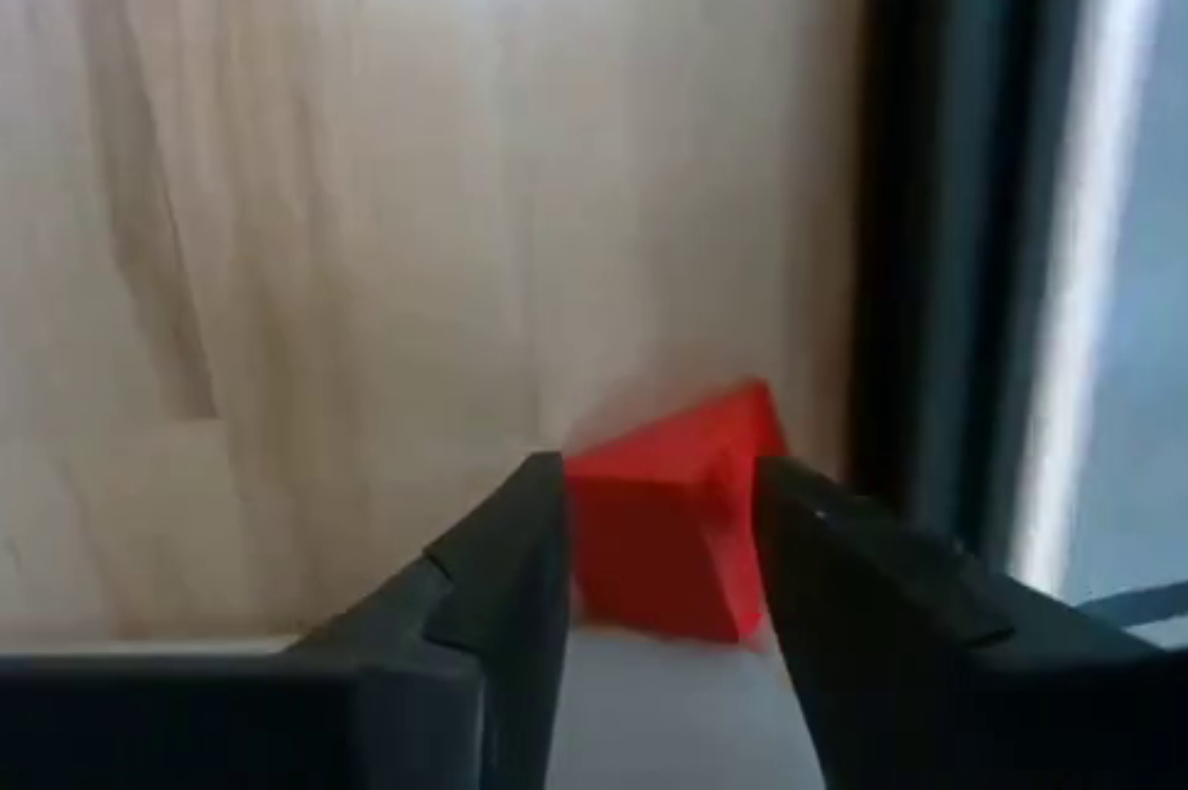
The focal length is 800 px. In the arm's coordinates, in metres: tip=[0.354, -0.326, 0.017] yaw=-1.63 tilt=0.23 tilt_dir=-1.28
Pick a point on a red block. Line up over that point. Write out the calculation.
Red block: pixel (654, 531)
Going straight down, the gripper lands at: (668, 485)
Error right in the image ≈ -0.002 m
Error up in the image ≈ -0.008 m
Image right, in the arm's axes = (cos(yaw), sin(yaw)) = (cos(-1.63), sin(-1.63)) = (-0.059, -0.998)
Image up, in the arm's axes = (-sin(yaw), cos(yaw)) = (0.998, -0.059)
Move = error right · image right + error up · image up = -0.002 · (-0.059, -0.998) + (-0.008) · (0.998, -0.059) = (-0.008, 0.002) m
New position = tip + move = (0.354, -0.326) + (-0.008, 0.002) = (0.346, -0.324) m
Length of the move = √((-0.008)² + 0.002²) = 0.008 m
Lined up before moving (within 0.02 m)? 0.008 < 0.02, so yes
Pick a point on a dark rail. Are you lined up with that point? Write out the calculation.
Dark rail: pixel (938, 276)
Going straight down, the gripper lands at: (668, 485)
Error right in the image ≈ 0.043 m
Error up in the image ≈ 0.027 m
Image right, in the arm's axes = (cos(yaw), sin(yaw)) = (cos(-1.63), sin(-1.63)) = (-0.059, -0.998)
Image up, in the arm's axes = (-sin(yaw), cos(yaw)) = (0.998, -0.059)
Move = error right · image right + error up · image up = 0.043 · (-0.059, -0.998) + 0.027 · (0.998, -0.059) = (0.024, -0.045) m
New position = tip + move = (0.354, -0.326) + (0.024, -0.045) = (0.378, -0.371) m
Length of the move = √(0.024² + (-0.045)²) = 0.051 m
Lined up (within 0.02 m)? 0.051 ≥ 0.02, so no
